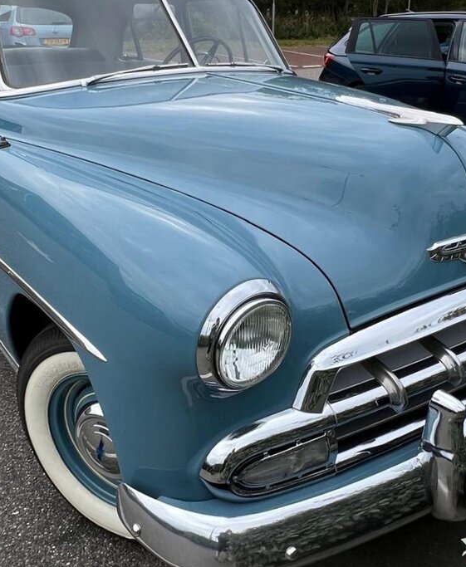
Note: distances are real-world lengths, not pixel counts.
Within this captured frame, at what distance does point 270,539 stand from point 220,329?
0.51 metres

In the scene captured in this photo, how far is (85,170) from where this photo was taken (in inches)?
84.8

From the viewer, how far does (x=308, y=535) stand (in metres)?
1.59

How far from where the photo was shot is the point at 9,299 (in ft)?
7.44

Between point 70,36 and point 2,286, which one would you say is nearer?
point 2,286

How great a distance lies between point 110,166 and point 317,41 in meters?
23.7

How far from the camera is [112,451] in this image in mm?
1951

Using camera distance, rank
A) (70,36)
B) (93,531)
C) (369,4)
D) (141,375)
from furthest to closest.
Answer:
(369,4) > (70,36) > (93,531) > (141,375)

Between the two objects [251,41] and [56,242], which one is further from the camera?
[251,41]

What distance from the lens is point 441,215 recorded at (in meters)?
2.02

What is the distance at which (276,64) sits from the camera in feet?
11.6

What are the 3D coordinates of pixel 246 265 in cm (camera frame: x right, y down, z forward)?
(3, -4, 163)

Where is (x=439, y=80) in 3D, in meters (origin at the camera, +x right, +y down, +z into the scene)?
(2.07, -2.03, 6.63)

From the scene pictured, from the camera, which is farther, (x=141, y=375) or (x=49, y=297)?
(x=49, y=297)

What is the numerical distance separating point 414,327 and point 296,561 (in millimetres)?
666

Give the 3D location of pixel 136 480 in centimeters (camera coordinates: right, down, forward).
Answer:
(-24, 49, 168)

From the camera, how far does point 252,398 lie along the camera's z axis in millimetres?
1601

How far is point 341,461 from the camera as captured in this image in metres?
1.68

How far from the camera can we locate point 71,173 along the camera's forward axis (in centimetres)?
213

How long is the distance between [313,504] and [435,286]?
73 cm

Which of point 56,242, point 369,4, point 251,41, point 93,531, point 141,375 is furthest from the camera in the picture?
point 369,4

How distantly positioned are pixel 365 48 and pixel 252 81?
503 centimetres

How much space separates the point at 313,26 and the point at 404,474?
26792 millimetres
